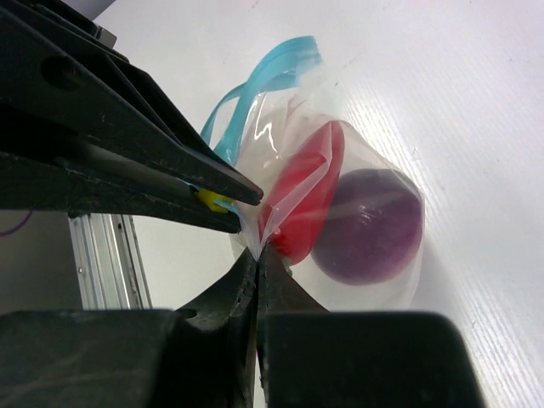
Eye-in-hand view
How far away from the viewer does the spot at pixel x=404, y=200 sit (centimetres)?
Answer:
Around 18.5 centimetres
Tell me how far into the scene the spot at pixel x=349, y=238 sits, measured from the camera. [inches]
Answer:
Around 6.9 inches
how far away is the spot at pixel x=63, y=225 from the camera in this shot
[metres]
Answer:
Around 0.552 metres
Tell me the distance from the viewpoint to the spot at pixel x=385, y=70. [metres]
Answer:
Around 0.365 metres
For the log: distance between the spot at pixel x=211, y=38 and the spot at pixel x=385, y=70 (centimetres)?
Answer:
Around 25.8 centimetres
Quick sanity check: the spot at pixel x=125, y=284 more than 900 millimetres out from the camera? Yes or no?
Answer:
No
